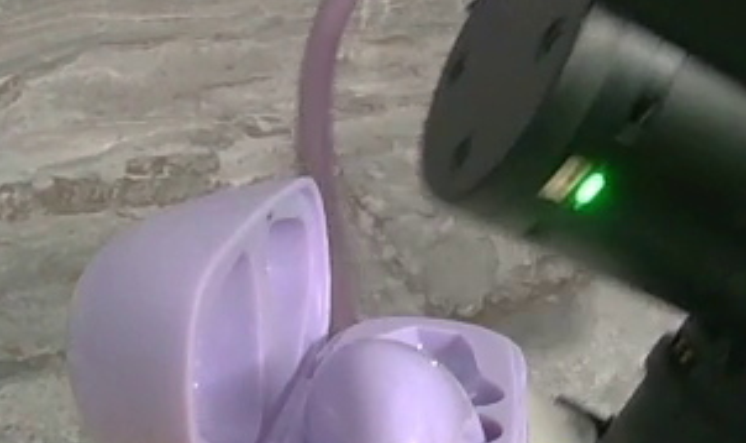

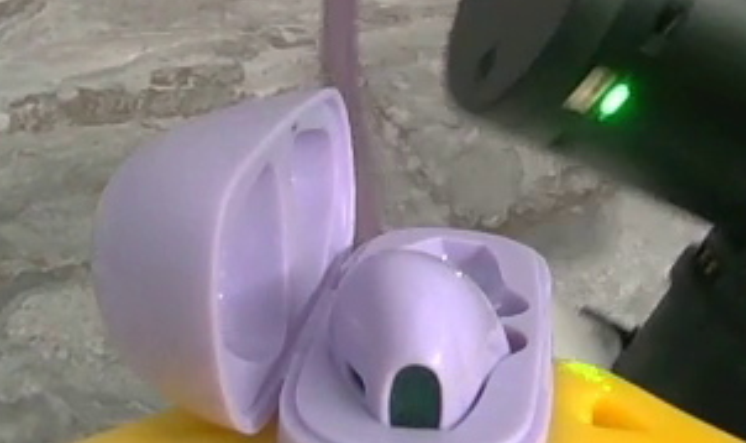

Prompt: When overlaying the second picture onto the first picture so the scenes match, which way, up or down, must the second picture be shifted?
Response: down

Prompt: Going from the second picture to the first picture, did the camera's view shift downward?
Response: no

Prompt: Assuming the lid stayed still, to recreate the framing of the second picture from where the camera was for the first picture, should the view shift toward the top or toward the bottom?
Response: toward the bottom

